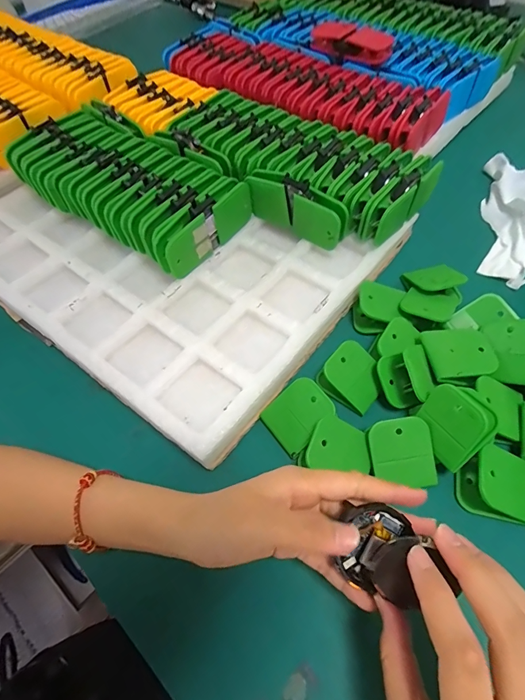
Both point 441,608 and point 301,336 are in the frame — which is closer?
point 441,608

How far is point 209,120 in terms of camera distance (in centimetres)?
45.7

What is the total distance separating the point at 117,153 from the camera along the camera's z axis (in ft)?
1.40

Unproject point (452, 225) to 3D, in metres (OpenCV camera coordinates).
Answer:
(0.407, -0.263, 0.787)

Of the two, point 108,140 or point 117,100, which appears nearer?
point 108,140

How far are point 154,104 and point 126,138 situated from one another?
84 millimetres

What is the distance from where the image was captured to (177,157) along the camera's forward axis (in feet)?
1.38

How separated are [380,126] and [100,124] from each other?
334 mm

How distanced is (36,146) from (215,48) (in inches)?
12.24

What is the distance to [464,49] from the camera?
1.702 feet

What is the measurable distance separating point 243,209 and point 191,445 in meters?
0.26

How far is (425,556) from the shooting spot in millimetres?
173

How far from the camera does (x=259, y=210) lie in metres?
0.42

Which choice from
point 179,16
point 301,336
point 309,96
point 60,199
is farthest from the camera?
point 179,16

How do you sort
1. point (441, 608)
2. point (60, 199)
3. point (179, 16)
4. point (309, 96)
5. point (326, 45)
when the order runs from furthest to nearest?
point (179, 16) > point (326, 45) > point (309, 96) > point (60, 199) > point (441, 608)

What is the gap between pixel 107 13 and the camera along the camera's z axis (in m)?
0.75

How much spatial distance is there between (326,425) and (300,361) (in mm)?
77

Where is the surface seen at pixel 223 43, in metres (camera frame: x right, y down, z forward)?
(-0.056, -0.454, 0.576)

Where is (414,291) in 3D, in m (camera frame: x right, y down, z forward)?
(0.154, -0.058, 0.371)

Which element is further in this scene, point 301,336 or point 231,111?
point 231,111

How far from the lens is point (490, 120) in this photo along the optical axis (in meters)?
0.71

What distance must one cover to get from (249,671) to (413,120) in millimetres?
543

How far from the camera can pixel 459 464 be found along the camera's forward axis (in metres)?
0.26
